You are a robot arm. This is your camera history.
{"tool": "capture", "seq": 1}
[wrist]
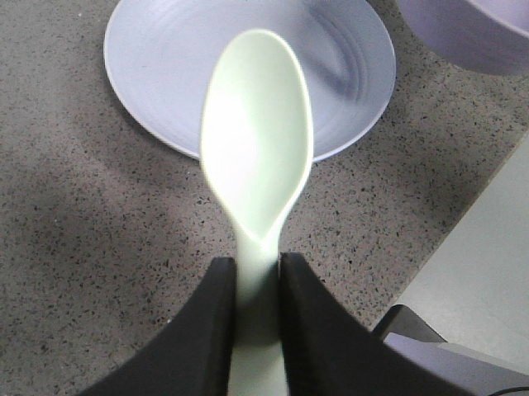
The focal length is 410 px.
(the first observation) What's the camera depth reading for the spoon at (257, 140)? 12.9 cm
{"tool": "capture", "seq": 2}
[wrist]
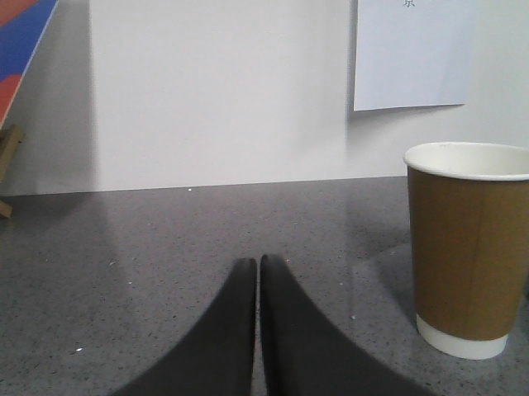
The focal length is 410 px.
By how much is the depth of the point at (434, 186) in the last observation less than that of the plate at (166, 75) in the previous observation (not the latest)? 7.7 cm
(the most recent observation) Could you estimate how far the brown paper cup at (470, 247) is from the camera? 24.2 cm
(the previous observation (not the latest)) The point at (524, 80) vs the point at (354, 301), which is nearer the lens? the point at (354, 301)
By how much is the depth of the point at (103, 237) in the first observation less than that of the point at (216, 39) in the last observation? 33.4 cm
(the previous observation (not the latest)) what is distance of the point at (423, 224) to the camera 29.2 cm
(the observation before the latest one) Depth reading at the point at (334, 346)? 7.3 cm
